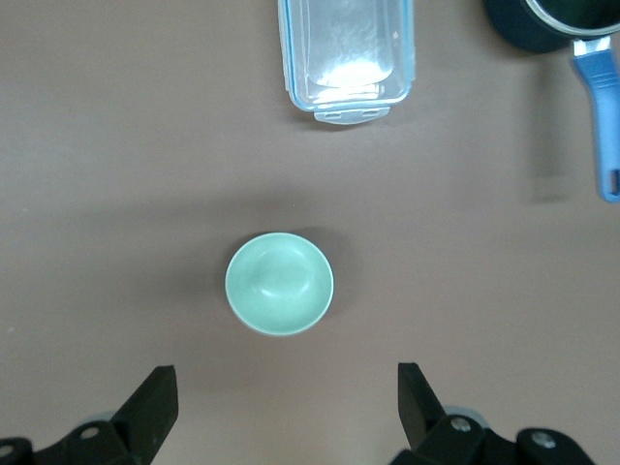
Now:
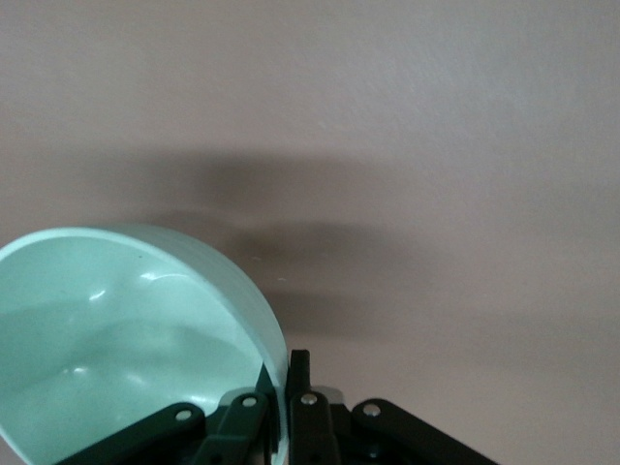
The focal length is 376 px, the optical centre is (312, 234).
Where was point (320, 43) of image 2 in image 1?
[292, 177]
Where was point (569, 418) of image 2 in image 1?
[426, 308]
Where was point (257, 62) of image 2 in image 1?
[269, 188]
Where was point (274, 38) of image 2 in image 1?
[274, 178]
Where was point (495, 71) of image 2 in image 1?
[359, 176]
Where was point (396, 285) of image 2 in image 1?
[340, 264]
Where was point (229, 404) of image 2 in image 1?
on the gripper
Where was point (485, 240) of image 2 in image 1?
[371, 239]
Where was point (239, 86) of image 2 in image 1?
[264, 198]
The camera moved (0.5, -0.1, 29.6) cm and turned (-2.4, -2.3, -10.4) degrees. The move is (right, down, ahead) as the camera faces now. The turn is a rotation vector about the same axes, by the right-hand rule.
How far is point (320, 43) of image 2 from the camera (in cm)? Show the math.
Match in image 1: (292, 177)
Lens distortion: small
Without the rotation = (292, 177) rotated by (2.4, 2.3, 10.4) degrees = (319, 160)
Shift in y = 160 - 43 = 117 px
Pixels from centre = 160 - 234 = -74 px
Depth = (focal length * move down - pixels from centre * move ahead) / shift = (376 * (-0.1) - (-74) * 29.6) / 117 = (-37.6 - (-2190.4)) / 117 = 2152.8 / 117 = 18.4 cm
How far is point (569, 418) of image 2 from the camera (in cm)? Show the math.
Match in image 1: (426, 308)
Lens distortion: small
Without the rotation = (426, 308) rotated by (2.4, 2.3, 10.4) degrees = (428, 313)
Shift in x = 428 - 569 = -141 px
Pixels from centre = 428 - 312 = 116 px
Depth = (focal length * move right - pixels from centre * move ahead) / shift = (376 * 0.5 - 116 * 29.6) / (-141) = (188 - 3433.6) / (-141) = -3245.6 / (-141) = 23.0 cm
